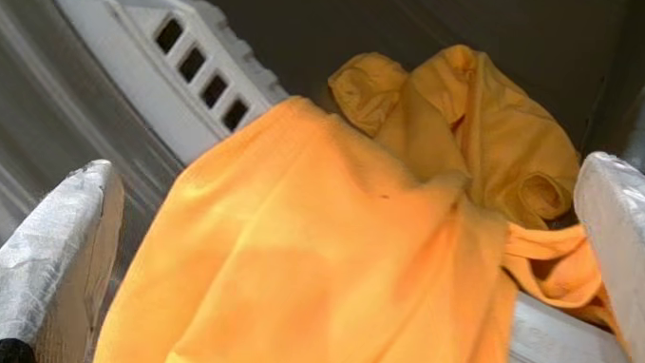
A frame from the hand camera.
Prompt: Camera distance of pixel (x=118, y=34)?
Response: 162 millimeters

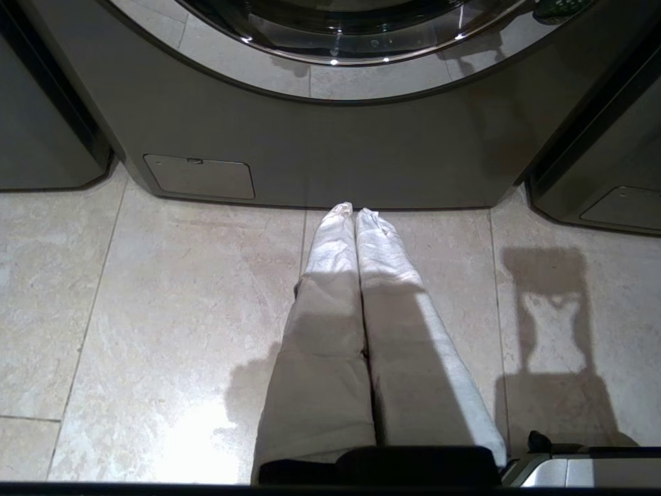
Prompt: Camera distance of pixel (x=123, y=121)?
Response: 595 millimeters

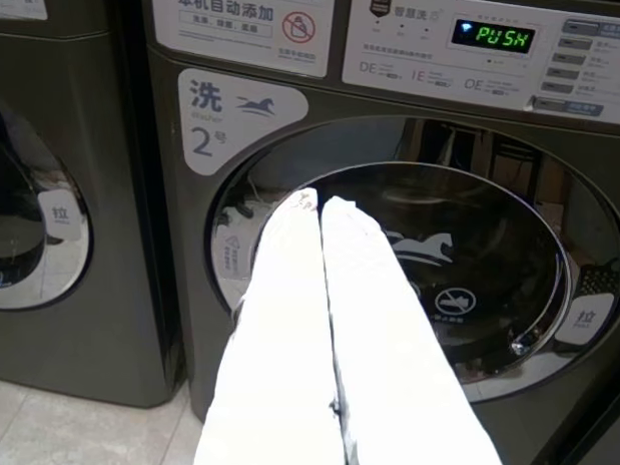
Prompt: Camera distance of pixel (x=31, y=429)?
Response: 1308 millimeters

